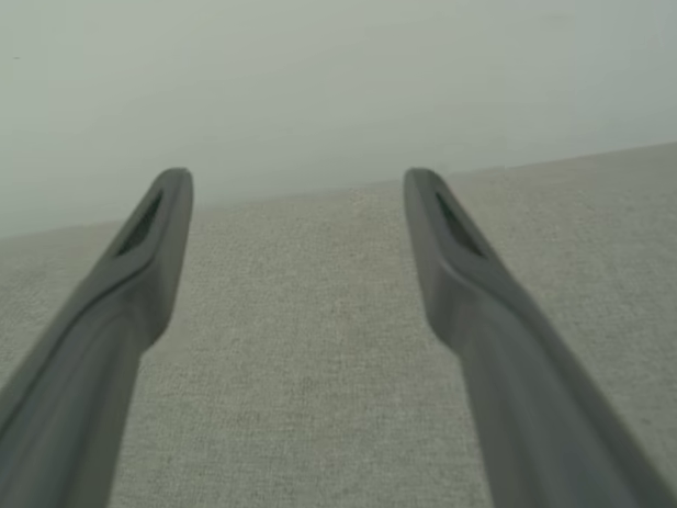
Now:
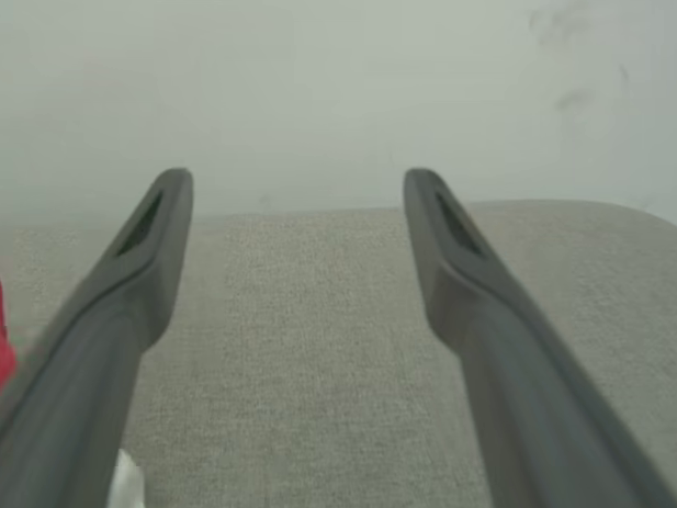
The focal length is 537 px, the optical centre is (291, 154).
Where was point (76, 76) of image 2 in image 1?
[266, 76]
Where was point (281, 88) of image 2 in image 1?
[448, 61]
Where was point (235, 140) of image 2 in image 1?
[409, 115]
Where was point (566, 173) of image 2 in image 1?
out of view
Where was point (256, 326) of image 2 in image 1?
hidden
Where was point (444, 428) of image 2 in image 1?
[669, 323]
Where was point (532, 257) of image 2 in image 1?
out of view
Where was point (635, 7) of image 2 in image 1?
out of view
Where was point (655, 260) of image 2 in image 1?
out of view
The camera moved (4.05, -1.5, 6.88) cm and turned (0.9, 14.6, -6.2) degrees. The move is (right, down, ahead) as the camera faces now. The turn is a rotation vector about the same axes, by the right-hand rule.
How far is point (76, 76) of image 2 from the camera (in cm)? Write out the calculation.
Same point in image 1: (266, 76)
Lens distortion: small
With the camera's turn undone = (266, 76) rotated by (-0.9, -14.6, 6.2) degrees = (133, 71)
Shift in x = 133 − 76 = 57 px
Pixels from centre = 133 − 291 = -158 px
Depth = (focal length × move right − pixels from centre × move ahead) ÷ shift = (537 × 4.05 − (-158) × 6.88) ÷ 57 = (2174.85 − (-1087.04)) ÷ 57 = 3261.89 ÷ 57 = 57.2 cm
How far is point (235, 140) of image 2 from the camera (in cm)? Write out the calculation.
Same point in image 1: (409, 115)
Lens distortion: small
With the camera's turn undone = (409, 115) rotated by (-0.9, -14.6, 6.2) degrees = (273, 130)
Shift in x = 273 − 235 = 38 px
Pixels from centre = 273 − 291 = -18 px
Depth = (focal length × move right − pixels from centre × move ahead) ÷ shift = (537 × 4.05 − (-18) × 6.88) ÷ 38 = (2174.85 − (-123.84)) ÷ 38 = 2298.69 ÷ 38 = 60.5 cm
